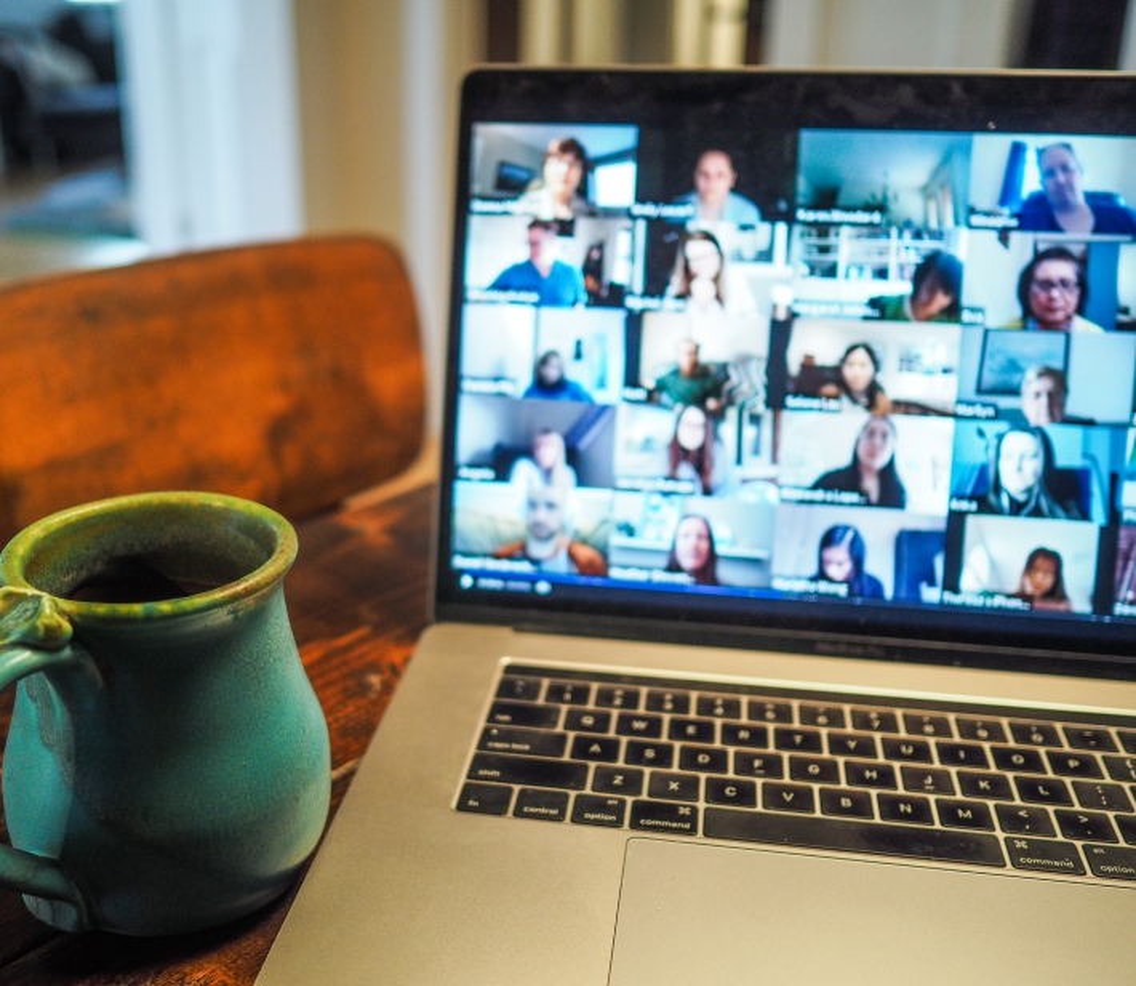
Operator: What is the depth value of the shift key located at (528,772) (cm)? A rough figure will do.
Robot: 54 cm.
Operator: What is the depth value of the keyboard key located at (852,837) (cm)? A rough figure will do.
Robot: 51 cm.
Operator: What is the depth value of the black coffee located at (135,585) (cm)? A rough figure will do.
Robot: 51 cm.
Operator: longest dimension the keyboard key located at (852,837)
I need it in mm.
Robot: 94 mm.
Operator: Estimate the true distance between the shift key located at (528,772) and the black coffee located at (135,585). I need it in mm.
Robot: 142 mm.
